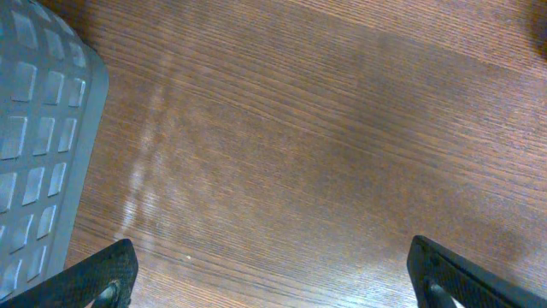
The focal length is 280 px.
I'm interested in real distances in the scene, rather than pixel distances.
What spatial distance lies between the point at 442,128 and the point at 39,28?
31.1 cm

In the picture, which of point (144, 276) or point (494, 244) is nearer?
point (494, 244)

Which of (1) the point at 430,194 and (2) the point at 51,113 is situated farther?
(1) the point at 430,194

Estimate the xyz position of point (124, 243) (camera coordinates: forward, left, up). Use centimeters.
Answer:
(8.9, 4.8, -2.9)

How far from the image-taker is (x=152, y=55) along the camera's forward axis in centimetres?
25.8

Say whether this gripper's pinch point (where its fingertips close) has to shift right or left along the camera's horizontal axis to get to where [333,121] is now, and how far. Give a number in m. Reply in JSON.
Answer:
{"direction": "right", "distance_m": 0.055}

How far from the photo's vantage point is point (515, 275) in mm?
246

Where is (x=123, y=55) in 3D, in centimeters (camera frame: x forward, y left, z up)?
(26.0, 14.2, 9.4)

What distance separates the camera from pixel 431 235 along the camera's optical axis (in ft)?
0.820

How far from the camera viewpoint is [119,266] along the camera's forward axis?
8.5 cm

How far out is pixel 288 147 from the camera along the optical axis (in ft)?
0.835

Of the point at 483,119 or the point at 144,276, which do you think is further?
the point at 144,276

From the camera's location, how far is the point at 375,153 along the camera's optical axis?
249mm

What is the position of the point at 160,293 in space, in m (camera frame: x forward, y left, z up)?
(0.274, 0.113, -0.138)

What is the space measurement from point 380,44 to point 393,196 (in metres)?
0.135

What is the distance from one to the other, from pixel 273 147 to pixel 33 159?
0.178 meters

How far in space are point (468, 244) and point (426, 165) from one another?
8.2cm

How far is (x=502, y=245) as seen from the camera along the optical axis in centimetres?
24.6

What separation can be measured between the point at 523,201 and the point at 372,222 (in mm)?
132

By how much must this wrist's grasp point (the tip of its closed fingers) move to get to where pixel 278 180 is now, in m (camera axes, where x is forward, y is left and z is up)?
(0.162, -0.005, 0.009)

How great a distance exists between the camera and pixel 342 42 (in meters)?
0.244

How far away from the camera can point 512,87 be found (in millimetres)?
236

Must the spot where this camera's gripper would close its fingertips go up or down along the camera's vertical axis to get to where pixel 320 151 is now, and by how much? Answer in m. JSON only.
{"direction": "up", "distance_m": 0.037}

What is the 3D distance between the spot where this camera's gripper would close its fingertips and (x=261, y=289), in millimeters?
196

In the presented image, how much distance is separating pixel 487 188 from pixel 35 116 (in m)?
0.354

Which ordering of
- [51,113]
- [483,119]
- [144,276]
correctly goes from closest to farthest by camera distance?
[51,113], [483,119], [144,276]

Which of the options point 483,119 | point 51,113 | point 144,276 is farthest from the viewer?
point 144,276
